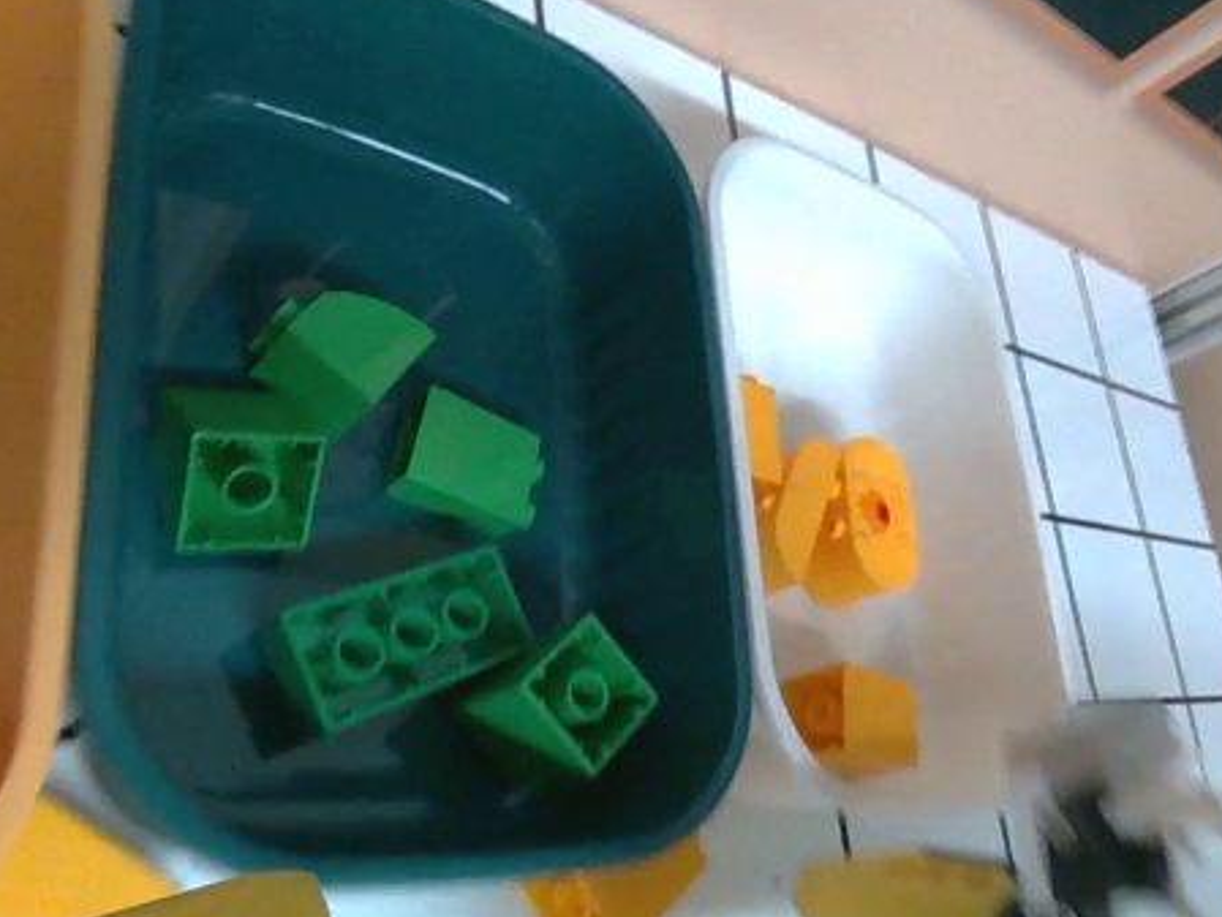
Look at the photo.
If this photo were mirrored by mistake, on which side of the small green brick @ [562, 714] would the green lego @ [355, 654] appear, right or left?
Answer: Right
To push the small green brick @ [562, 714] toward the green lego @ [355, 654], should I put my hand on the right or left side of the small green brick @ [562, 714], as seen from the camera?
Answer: Right
